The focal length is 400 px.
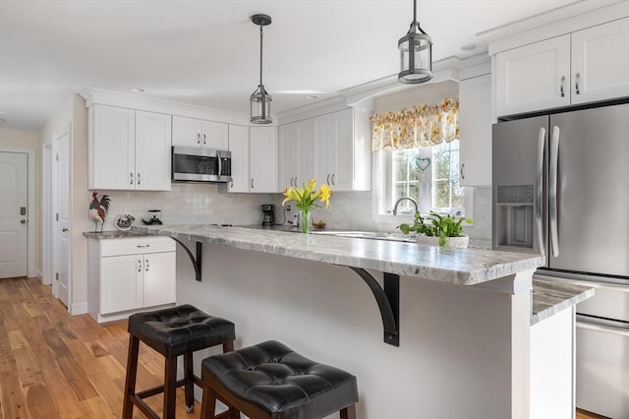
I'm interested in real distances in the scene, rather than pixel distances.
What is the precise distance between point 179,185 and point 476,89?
361 centimetres

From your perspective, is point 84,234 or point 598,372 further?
point 84,234

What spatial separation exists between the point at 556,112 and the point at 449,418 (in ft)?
7.18

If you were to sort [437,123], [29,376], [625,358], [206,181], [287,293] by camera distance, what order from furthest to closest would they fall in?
[206,181]
[437,123]
[29,376]
[625,358]
[287,293]

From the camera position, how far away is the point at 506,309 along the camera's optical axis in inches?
41.9

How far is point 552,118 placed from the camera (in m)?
2.42

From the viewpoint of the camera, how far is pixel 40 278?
6.40 meters

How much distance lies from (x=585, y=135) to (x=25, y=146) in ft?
24.6

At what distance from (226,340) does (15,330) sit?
3.18 meters

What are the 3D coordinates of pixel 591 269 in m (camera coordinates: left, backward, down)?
(-1.58, -2.28, 0.34)

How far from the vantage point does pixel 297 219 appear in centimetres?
540

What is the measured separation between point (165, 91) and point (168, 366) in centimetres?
324

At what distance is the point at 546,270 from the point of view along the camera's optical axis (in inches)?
97.2

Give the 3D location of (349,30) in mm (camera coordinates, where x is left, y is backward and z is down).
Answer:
(-237, -2725, -1214)

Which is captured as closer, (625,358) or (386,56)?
(625,358)

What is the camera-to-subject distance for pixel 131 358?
207 centimetres

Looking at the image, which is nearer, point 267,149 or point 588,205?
point 588,205

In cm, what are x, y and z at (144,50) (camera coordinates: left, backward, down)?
(130, -308, -122)

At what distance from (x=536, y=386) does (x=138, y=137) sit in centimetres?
434

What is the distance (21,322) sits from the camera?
414 centimetres

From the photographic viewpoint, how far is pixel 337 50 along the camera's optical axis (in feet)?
10.1

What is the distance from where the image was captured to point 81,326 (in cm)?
401

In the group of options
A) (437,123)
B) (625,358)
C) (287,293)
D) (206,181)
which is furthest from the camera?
(206,181)
